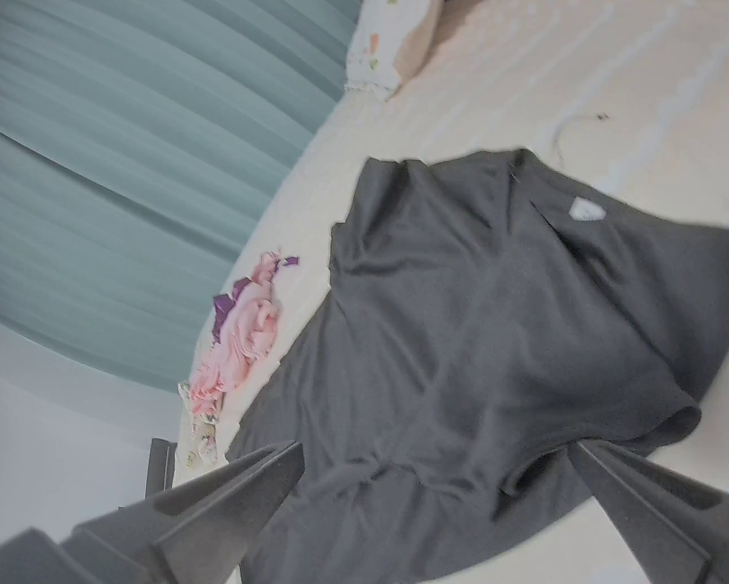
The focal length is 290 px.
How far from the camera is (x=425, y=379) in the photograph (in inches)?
7.43

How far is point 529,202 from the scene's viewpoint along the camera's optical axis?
16.7 centimetres

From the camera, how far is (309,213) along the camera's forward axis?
0.614 m

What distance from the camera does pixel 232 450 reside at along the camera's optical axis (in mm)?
451

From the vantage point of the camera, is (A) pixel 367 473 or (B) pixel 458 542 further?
(A) pixel 367 473

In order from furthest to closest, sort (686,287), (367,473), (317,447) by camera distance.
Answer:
(317,447) > (367,473) > (686,287)

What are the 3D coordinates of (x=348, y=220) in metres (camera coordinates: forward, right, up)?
(0.357, -0.021, 0.087)

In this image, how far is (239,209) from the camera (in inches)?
63.32

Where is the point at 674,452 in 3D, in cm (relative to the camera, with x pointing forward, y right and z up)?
(6.3, 11.8, -6.5)

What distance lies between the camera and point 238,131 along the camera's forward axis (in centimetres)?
135.0

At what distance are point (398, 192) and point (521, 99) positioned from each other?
0.510 feet

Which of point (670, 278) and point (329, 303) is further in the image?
point (329, 303)

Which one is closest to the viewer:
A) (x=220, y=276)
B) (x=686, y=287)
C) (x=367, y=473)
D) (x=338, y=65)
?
(x=686, y=287)

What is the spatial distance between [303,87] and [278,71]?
0.144 meters

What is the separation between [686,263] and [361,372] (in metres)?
0.240

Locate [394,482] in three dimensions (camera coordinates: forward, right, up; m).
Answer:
(0.175, 0.016, -0.129)

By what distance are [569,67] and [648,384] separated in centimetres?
27.6

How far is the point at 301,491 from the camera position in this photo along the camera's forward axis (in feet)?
0.859

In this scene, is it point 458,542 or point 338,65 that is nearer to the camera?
point 458,542

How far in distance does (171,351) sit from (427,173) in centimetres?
247.9

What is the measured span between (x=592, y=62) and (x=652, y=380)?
0.876 ft

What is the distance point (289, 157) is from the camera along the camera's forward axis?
149.2 centimetres

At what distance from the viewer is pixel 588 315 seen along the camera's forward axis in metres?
0.112
